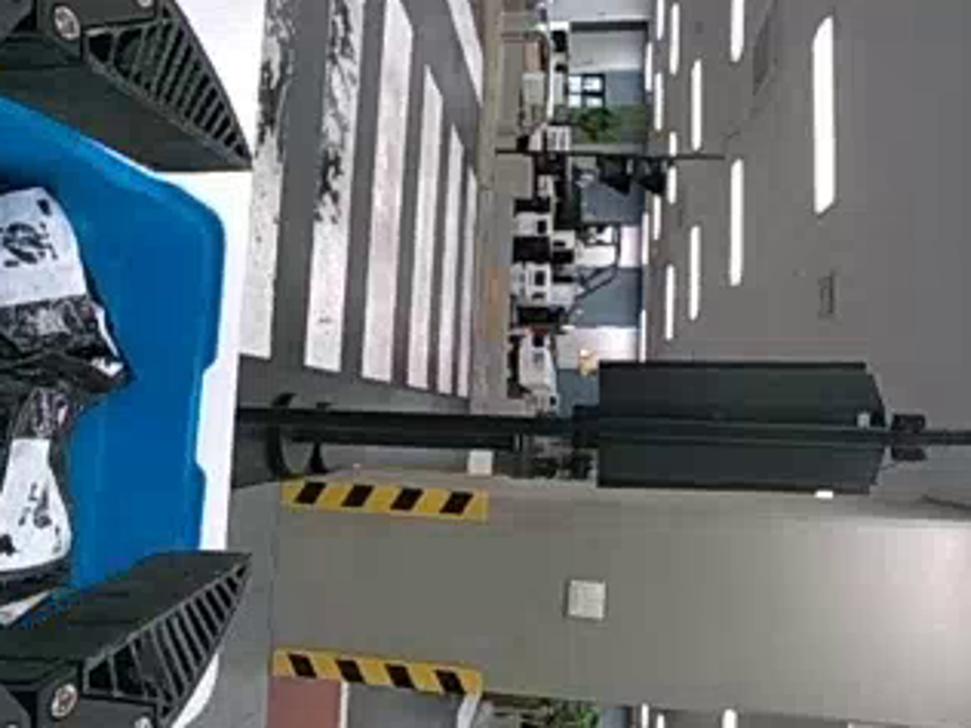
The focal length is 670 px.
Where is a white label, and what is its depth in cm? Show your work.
Pixel: (26, 539)
Edge pixels: (26, 440), (26, 569)
Apparent size = 569 − 440 = 129 px
True size ≈ 7.0 cm
Depth = focal length × true size / apparent size = 670 × 7.0 / 129 = 36.4 cm
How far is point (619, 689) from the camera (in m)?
2.319
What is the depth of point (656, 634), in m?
2.325
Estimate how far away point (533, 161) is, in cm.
745.4
